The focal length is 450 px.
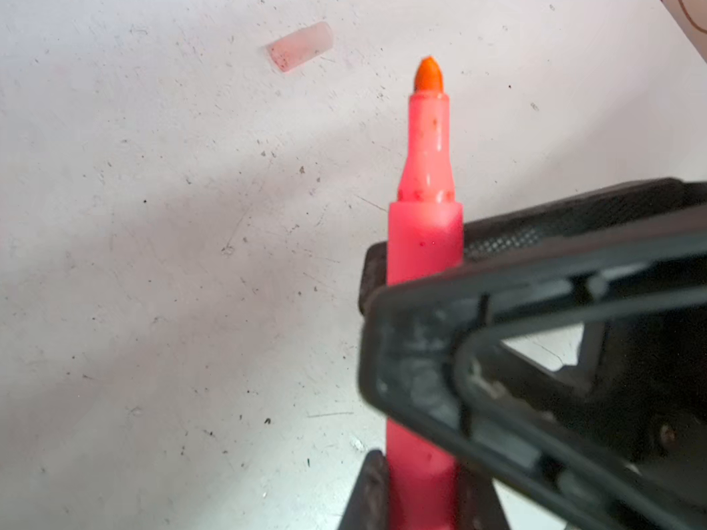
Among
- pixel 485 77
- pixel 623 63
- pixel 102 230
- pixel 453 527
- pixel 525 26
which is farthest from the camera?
pixel 623 63

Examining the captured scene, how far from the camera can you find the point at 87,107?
8.35 inches

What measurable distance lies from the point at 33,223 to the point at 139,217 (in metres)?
0.035

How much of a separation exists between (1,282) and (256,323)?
0.297ft

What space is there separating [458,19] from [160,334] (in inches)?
11.06

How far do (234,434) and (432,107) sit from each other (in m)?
0.154

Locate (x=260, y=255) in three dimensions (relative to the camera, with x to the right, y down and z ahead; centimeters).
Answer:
(-4.1, -0.5, 21.8)

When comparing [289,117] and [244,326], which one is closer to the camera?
[244,326]

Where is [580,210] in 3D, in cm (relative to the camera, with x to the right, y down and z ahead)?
(5.2, -1.2, 9.6)

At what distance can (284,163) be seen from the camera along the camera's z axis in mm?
236

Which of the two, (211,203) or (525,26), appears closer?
(211,203)

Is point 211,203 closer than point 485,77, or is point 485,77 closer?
point 211,203

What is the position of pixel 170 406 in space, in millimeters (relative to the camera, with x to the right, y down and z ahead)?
(-68, 50, 190)

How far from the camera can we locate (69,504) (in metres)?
0.173

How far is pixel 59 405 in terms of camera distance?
0.589 ft

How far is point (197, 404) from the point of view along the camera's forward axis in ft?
0.633

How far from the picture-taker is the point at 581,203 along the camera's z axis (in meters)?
0.096

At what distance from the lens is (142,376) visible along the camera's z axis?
19.0 centimetres

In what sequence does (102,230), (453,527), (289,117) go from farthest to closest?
(289,117) > (102,230) > (453,527)

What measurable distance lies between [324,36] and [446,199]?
21.1 cm

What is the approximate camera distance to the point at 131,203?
0.677 ft

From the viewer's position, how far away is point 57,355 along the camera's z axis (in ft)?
0.602

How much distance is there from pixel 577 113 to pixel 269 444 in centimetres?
31.6
